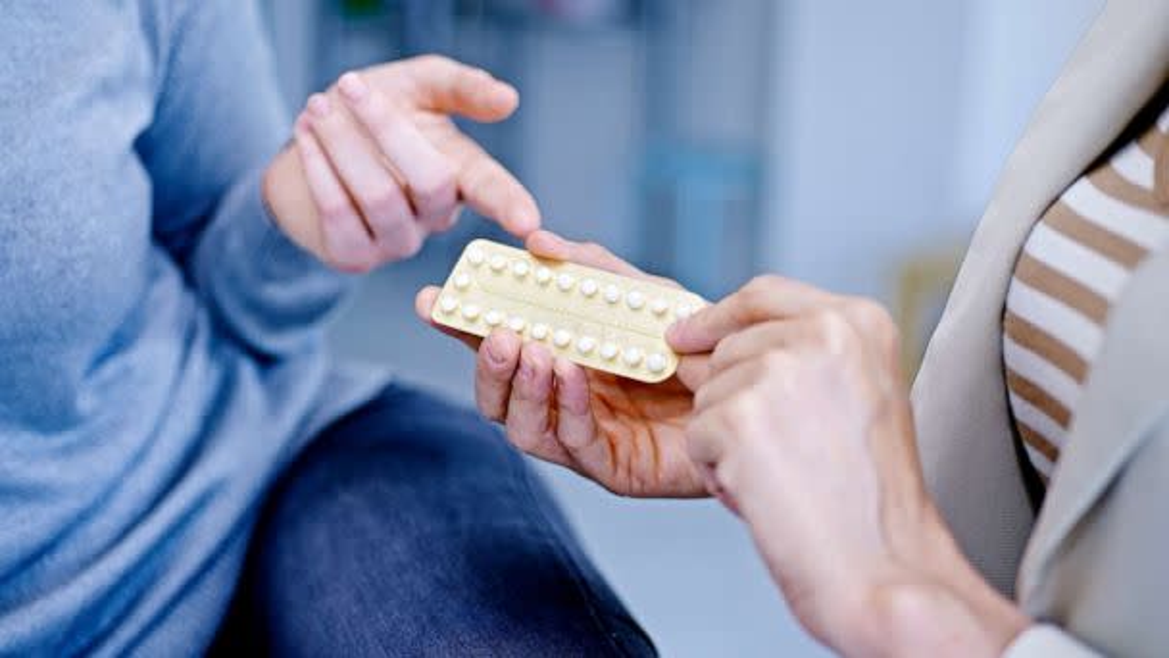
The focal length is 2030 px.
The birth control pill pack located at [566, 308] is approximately 3.9 centimeters in width.
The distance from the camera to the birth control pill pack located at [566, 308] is 86.2 centimeters.
